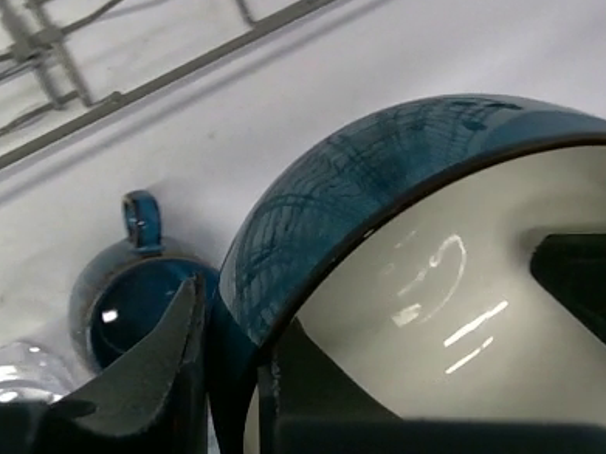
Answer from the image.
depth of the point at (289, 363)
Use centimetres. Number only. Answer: 9.4
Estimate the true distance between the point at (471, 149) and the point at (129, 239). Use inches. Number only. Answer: 9.5
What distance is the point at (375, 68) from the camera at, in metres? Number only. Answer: 0.402
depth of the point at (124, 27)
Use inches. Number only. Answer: 12.9
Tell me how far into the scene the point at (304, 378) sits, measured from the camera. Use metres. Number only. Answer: 0.088
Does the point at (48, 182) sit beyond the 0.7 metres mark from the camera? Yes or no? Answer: No.
